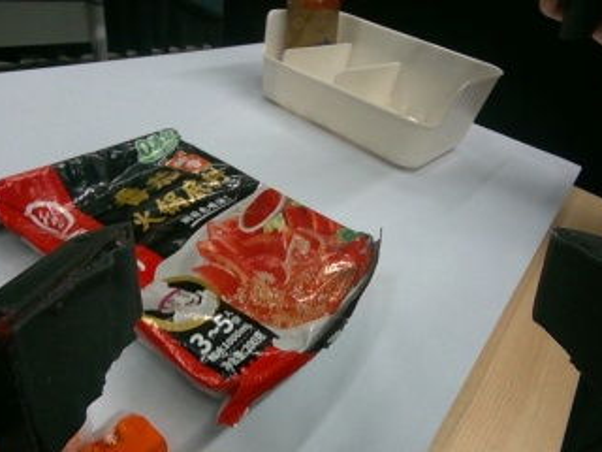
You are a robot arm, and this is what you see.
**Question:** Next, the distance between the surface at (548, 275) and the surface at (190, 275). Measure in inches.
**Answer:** 6.4 inches

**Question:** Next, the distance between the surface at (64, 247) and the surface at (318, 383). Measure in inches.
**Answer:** 6.2 inches

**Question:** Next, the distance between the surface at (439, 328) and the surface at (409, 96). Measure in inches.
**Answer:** 13.1 inches

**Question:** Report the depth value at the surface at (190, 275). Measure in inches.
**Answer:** 8.1 inches

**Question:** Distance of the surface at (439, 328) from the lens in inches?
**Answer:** 9.7 inches

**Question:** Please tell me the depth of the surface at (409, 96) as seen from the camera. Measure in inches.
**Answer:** 19.4 inches

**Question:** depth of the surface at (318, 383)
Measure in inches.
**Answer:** 8.0 inches

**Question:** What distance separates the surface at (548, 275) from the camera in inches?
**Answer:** 3.4 inches

